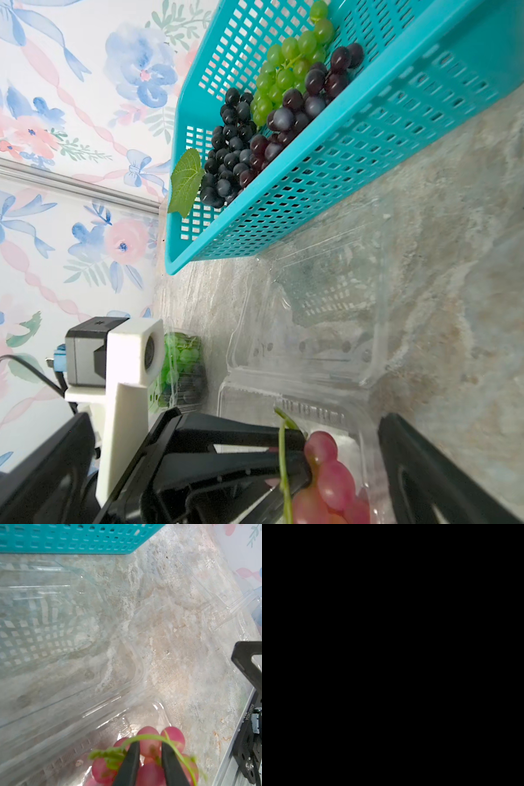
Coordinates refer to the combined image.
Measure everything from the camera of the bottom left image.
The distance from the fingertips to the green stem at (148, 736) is 0.5 centimetres.
